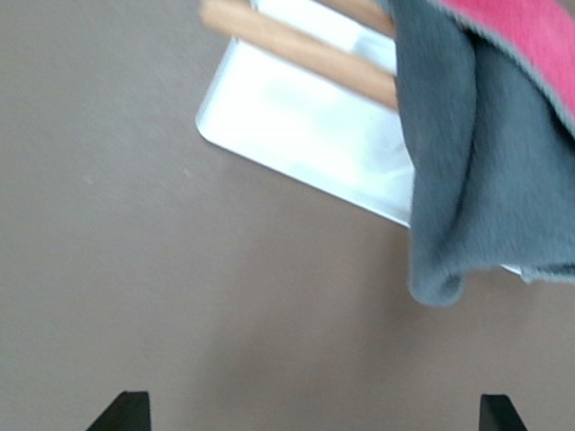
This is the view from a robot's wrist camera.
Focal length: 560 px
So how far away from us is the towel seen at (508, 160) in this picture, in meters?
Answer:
Depth: 0.196 m.
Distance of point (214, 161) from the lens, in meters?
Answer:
That's 0.337 m.
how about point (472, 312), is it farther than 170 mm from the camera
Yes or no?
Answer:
Yes.
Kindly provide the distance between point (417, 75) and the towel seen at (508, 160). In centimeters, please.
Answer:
The distance is about 4.7 cm.
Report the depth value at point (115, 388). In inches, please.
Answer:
The depth is 13.0 in.
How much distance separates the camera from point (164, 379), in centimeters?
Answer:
Approximately 33.3 cm.
